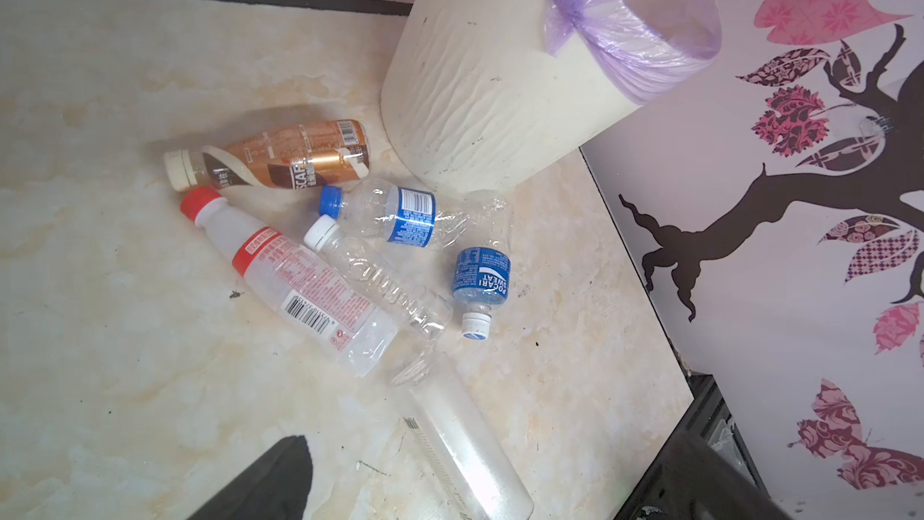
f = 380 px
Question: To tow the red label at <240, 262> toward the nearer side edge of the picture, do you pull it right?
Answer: No

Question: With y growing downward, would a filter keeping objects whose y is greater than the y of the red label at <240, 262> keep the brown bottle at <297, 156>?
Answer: No

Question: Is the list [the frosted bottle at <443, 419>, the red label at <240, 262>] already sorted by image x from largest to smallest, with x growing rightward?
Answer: Yes

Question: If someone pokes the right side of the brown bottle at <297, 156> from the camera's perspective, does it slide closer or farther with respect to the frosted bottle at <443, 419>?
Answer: Farther

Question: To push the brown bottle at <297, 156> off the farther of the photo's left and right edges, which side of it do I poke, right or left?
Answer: Left

